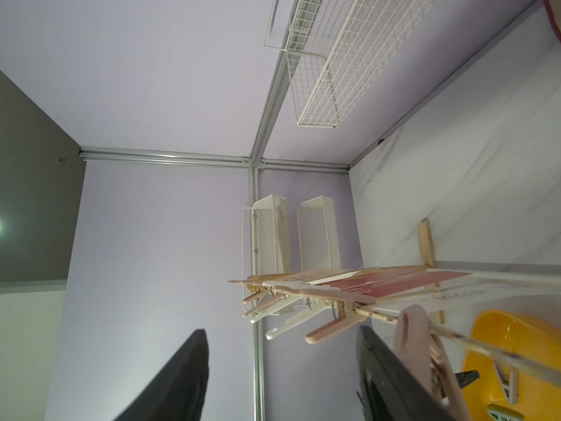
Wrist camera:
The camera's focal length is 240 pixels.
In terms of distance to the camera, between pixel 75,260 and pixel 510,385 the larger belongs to pixel 75,260.
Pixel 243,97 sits 58 cm from the camera.
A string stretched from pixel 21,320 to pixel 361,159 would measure 124 cm.
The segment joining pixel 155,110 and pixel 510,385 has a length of 91 cm.
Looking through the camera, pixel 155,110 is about 60 cm away.
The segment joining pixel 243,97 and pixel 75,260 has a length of 65 cm.
